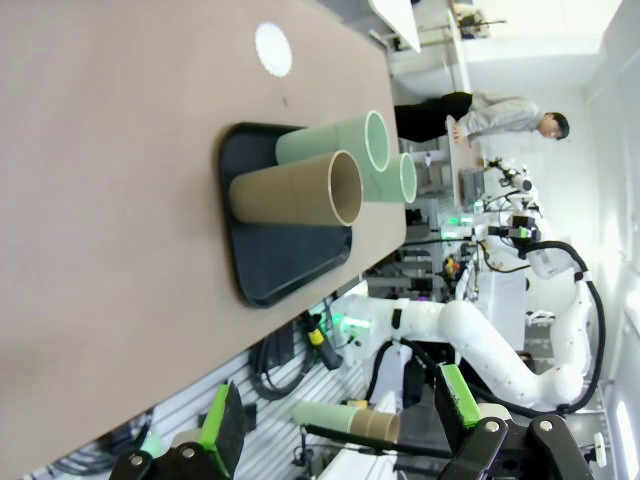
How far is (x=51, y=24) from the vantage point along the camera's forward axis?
0.775 feet

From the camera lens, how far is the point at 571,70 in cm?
303.2

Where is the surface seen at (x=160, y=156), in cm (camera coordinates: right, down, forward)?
(-17.9, -10.0, 37.5)

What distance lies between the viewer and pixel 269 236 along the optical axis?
1.772 feet

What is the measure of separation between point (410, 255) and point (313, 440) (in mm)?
1775

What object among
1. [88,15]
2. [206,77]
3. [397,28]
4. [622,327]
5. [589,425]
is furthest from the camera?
[622,327]

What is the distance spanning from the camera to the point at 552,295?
14.158 feet

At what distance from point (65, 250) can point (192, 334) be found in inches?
7.30

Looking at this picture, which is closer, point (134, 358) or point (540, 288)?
point (134, 358)

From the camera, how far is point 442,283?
2367 mm

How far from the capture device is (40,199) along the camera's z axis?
0.840 feet

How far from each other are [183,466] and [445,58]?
399.5cm

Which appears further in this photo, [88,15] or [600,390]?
[600,390]

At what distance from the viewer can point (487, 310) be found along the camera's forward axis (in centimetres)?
221.5

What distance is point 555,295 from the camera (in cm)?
429.5

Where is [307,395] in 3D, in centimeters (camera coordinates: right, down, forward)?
(-3.1, 38.4, 88.2)

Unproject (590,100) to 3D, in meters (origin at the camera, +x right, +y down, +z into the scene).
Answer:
(3.567, -1.912, 3.556)

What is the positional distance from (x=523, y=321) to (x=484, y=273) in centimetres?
47.0

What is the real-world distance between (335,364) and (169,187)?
2.229 feet

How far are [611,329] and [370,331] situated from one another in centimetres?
394.6

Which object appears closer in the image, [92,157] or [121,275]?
[92,157]

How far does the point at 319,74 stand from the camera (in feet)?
2.217

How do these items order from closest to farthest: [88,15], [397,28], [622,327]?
1. [88,15]
2. [397,28]
3. [622,327]
